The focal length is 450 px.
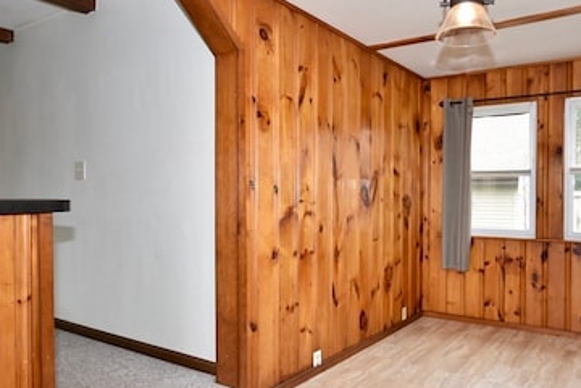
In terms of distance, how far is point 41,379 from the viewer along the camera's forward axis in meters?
1.85

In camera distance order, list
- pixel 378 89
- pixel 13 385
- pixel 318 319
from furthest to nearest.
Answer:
pixel 378 89 → pixel 318 319 → pixel 13 385

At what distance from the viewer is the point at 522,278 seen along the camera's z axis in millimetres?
3745

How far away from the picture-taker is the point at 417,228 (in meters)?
4.36

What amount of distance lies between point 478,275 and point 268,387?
234cm

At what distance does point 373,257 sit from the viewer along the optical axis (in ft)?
12.2

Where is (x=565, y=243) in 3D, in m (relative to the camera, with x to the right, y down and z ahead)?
(2.38, 0.42, 3.50)

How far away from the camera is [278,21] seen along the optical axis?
9.32 ft

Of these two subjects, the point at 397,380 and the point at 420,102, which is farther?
the point at 420,102

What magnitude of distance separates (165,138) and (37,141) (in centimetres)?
155

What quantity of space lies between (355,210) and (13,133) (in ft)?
9.77

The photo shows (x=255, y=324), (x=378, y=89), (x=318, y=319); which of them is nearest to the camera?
(x=255, y=324)

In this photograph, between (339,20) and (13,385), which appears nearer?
(13,385)

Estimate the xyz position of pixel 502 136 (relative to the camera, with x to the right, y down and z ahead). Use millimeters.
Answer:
(1988, -538, 3899)

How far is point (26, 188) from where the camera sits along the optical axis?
4.12m

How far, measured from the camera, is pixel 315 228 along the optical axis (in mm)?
3118

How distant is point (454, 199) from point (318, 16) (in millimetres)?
2104

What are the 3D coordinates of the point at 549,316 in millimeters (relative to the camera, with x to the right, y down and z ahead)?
(2283, 1076, 3588)

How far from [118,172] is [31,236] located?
160cm

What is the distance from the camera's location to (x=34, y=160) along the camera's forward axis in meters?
4.06

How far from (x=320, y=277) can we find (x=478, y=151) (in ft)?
6.85

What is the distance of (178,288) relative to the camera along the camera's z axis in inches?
119

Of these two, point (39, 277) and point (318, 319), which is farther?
point (318, 319)
